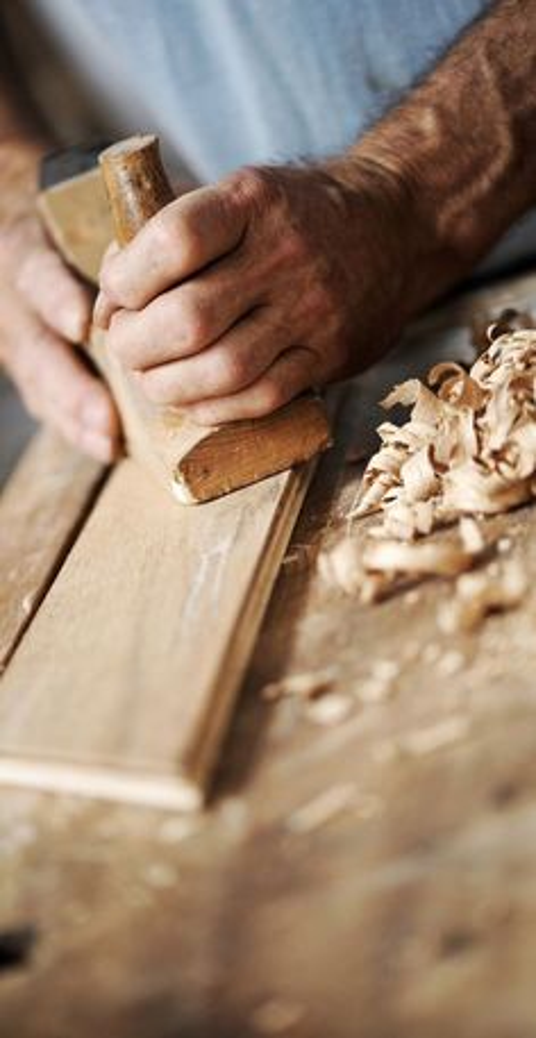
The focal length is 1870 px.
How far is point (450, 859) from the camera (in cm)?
54.4
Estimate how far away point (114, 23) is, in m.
0.942
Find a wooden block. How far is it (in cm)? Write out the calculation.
Location: (153, 423)
Edges: (85, 173), (239, 487)
Span in the image = √((239 − 85)² + (487 − 173)²) = 350 px
Actual span ≈ 14.0 cm
Depth = focal length × actual span ÷ span in the image = 1870 × 14.0 ÷ 350 = 74.8 cm
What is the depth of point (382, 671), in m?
0.615
